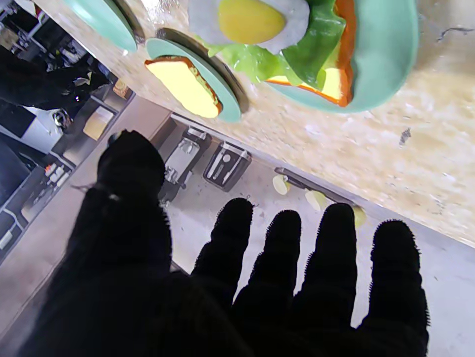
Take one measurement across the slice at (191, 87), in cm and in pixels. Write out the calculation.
Actual size ≈ 12.8 cm
Edge pixels: (161, 56), (217, 115)
Apparent size = √((217 - 161)² + (115 - 56)²) = 81 px
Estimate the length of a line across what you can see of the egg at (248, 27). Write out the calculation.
Actual size ≈ 8.1 cm
Edge pixels: (189, 27), (307, 27)
Apparent size = 307 - 189 = 118 px
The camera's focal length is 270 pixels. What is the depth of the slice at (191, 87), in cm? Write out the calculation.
Depth = focal length × actual size / apparent size = 270 × 12.8 / 81 = 42.7 cm
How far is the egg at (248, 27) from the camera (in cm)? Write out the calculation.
Depth = focal length × actual size / apparent size = 270 × 8.1 / 118 = 18.5 cm
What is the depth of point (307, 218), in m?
0.559
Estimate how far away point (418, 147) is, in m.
0.262
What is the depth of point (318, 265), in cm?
11.5
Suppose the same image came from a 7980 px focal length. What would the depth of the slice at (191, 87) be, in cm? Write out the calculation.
Depth = focal length × actual size / apparent size = 7980 × 12.8 / 81 = 1261.0 cm
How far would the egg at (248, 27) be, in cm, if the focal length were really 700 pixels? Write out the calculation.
Depth = focal length × actual size / apparent size = 700 × 8.1 / 118 = 48.1 cm
